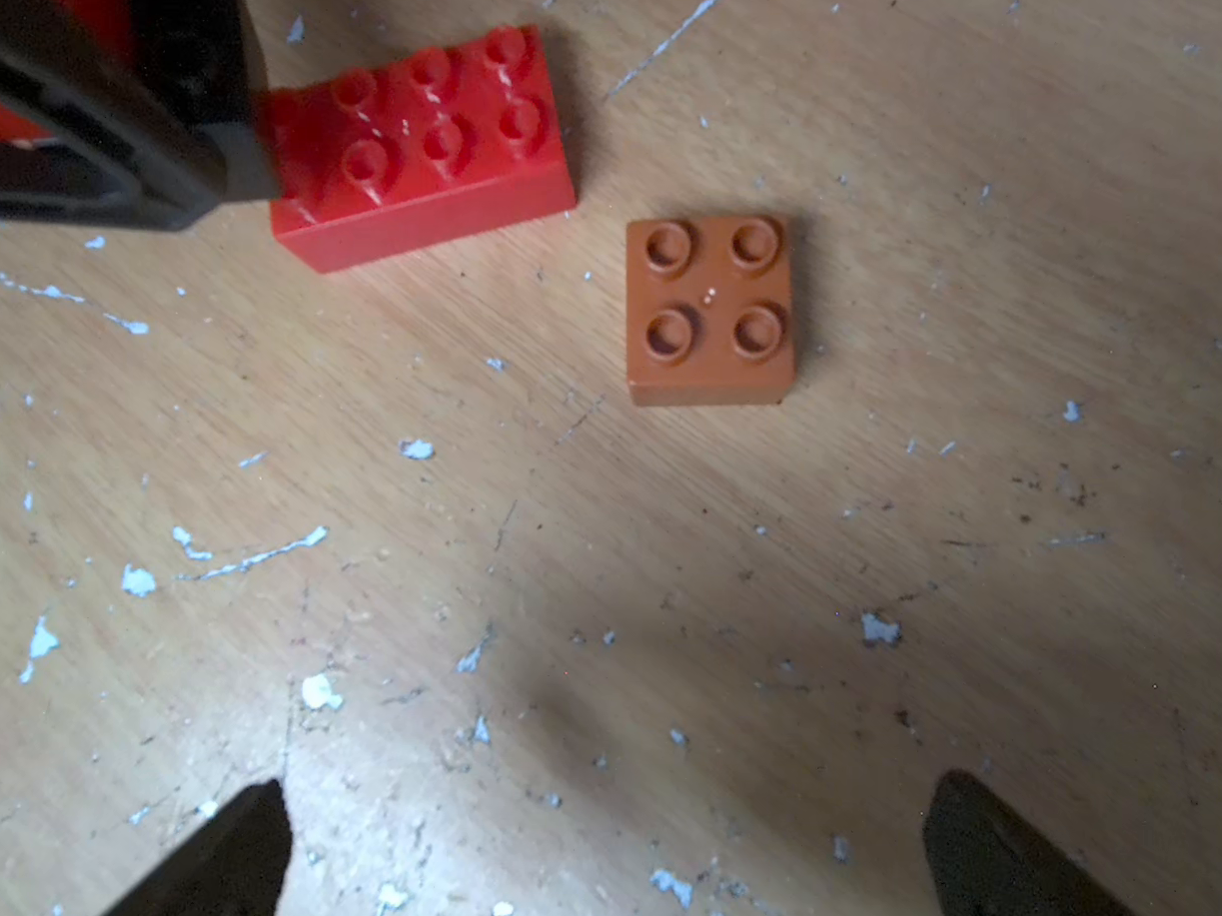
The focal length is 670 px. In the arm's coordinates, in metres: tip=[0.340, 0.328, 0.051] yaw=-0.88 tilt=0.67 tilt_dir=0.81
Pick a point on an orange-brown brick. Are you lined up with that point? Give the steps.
Orange-brown brick: at (708, 270)
Going straight down, the gripper lands at: (612, 744)
Gap right in the image: about 0.020 m
Gap up in the image: about 0.084 m
Image right, in the arm's axes = (cos(yaw), sin(yaw)) = (cos(-0.88), sin(-0.88)) = (0.637, -0.771)
Image up, in the arm's axes = (-sin(yaw), cos(yaw)) = (0.771, 0.637)
Move = gap right * image right + gap up * image up = 0.020 * (0.637, -0.771) + 0.084 * (0.771, 0.637) = (0.078, 0.038) m
Target = tip + move = (0.340, 0.328) + (0.078, 0.038) = (0.418, 0.366) m
Length of the move = sqrt(0.078^2 + 0.038^2) = 0.087 m
Lined up (within 0.02 m)? 0.087 >= 0.02, so no
